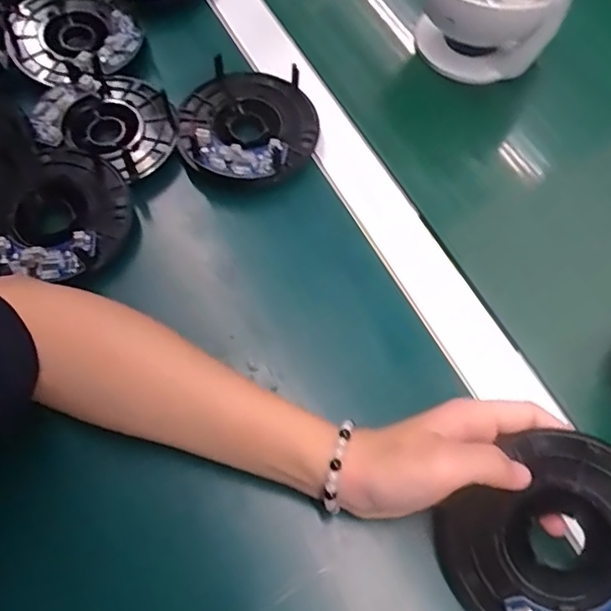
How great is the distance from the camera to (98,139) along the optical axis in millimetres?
440

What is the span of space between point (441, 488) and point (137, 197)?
11.28 inches

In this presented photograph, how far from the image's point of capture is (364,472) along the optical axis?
11.29 inches

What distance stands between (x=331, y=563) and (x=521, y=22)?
1.270ft

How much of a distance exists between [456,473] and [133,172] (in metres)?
0.300

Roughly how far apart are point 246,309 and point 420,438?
0.507ft

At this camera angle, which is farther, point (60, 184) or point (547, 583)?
point (60, 184)

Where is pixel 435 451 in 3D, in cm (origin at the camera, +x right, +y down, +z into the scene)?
(6.1, 6.8, 27.8)

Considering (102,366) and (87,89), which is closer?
(102,366)

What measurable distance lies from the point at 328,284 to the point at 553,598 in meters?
0.211

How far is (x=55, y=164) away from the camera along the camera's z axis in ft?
1.344

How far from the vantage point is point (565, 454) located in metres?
0.293

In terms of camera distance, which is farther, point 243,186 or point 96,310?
point 243,186

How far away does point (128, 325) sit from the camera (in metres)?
0.314

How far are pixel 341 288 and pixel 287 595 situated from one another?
0.181m

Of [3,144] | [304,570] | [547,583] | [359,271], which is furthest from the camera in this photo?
[3,144]

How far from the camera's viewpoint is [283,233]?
40.6 centimetres

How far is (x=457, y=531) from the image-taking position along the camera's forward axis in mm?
305

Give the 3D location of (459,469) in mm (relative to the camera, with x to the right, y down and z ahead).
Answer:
(71, 75, 275)

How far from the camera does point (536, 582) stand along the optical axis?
0.291 meters

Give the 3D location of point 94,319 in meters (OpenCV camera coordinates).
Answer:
(-0.111, 0.007, 0.312)

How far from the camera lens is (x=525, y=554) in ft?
0.974

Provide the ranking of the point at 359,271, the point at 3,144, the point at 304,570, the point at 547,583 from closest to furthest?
1. the point at 547,583
2. the point at 304,570
3. the point at 359,271
4. the point at 3,144
